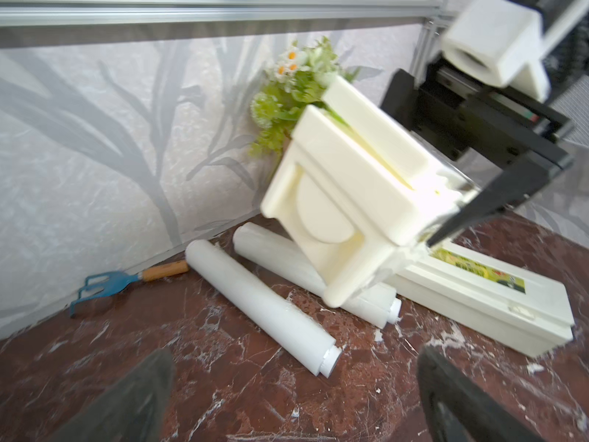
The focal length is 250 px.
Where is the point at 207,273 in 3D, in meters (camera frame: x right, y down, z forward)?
(-0.160, 0.090, 0.453)

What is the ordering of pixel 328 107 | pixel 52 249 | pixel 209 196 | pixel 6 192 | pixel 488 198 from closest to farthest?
pixel 328 107
pixel 488 198
pixel 6 192
pixel 52 249
pixel 209 196

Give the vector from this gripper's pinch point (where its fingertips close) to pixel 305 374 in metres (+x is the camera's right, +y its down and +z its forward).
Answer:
(0.017, 0.166, 0.278)

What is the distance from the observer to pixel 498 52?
11.2 cm

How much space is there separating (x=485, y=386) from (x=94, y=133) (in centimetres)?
68.8

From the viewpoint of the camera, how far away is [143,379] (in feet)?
0.255

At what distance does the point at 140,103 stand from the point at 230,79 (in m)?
0.161

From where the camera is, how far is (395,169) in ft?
0.395

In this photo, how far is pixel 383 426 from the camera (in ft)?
1.092

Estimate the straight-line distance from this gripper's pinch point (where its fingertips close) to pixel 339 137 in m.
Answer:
0.102

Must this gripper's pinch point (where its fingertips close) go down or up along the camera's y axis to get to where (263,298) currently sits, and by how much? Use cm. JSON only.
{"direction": "down", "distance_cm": 6.8}

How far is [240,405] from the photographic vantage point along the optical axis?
0.343 m

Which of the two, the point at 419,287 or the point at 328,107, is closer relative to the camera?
the point at 328,107

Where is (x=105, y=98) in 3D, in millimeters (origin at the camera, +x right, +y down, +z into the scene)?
(-276, -167, 359)

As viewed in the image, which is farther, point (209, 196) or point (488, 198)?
point (209, 196)

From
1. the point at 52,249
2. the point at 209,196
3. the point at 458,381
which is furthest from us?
the point at 209,196

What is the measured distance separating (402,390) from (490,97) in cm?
36.8

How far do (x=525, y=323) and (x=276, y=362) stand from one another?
378mm

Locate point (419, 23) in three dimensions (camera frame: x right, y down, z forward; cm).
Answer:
(36.1, -53.7, 71.6)

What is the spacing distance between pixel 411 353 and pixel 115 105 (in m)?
0.587

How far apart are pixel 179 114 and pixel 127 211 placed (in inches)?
7.66

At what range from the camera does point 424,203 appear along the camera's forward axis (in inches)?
4.51

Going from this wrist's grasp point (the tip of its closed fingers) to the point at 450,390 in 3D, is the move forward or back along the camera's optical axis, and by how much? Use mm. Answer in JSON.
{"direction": "back", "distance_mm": 20}

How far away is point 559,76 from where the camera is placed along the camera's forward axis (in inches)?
6.65

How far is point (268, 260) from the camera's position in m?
0.479

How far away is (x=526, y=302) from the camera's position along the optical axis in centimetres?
37.7
